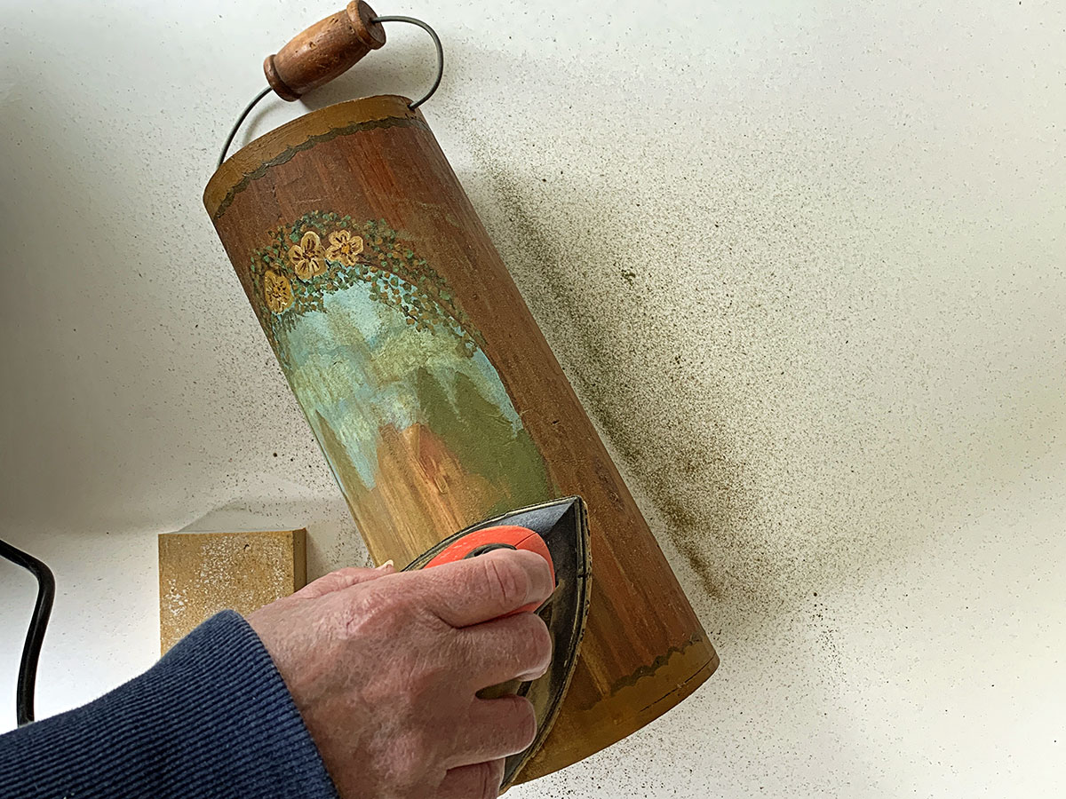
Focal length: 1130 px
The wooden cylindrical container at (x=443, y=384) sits 47.7 cm from the camera.
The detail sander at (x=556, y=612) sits 39.9 cm from the camera.
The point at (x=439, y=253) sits 49.2 cm from the camera.
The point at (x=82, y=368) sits 61.4 cm from the camera.
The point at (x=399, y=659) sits 34.3 cm from the camera.
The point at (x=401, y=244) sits 48.8 cm from the camera.
